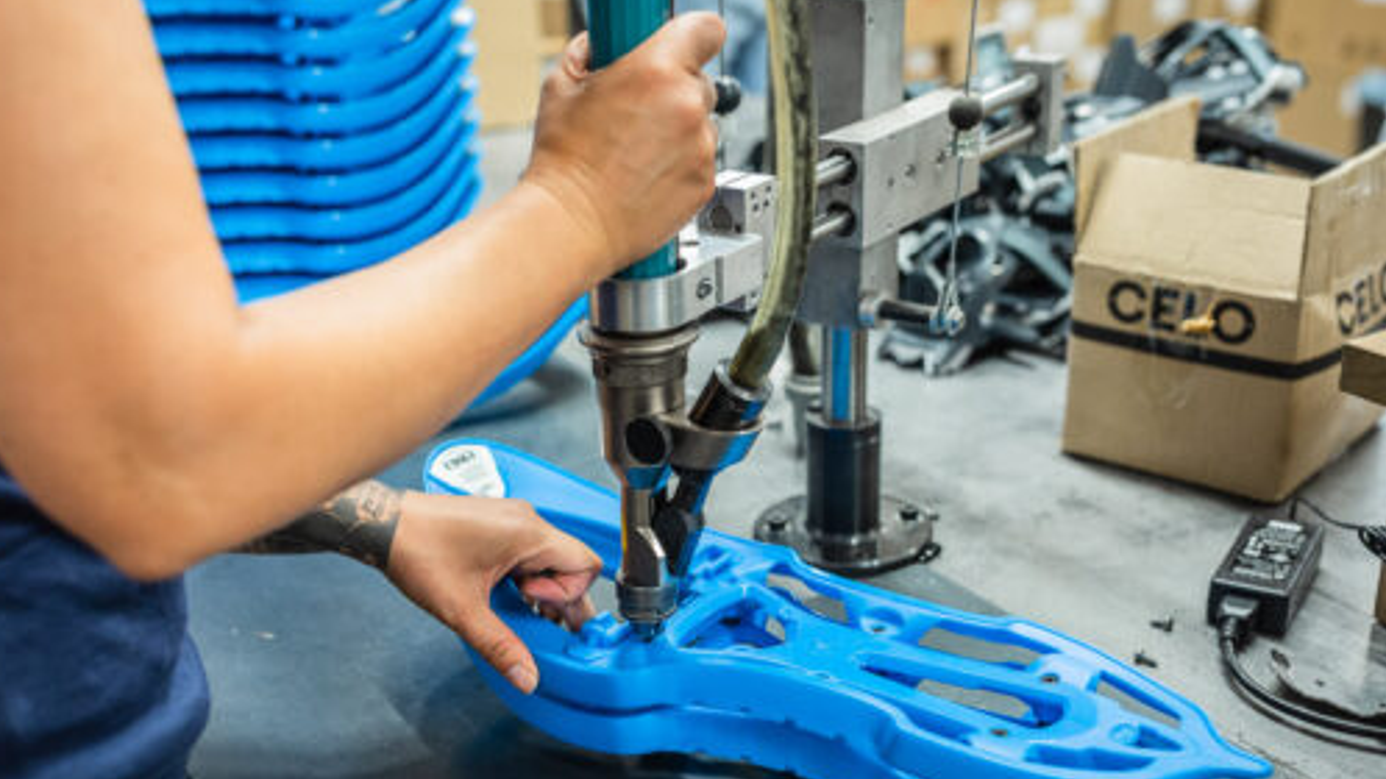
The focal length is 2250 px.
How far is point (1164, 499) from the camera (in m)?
1.656
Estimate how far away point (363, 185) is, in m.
1.775
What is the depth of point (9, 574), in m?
0.965
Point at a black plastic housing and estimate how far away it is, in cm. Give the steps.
Location: (1267, 571)
Edges: (1217, 624), (1309, 524)
Apparent size = sqrt((1309 - 1217)**2 + (624 - 524)**2) = 136 px
Real size ~ 9.0 cm
Depth = focal length * real size / apparent size = 2250 * 9.0 / 136 = 148.9 cm
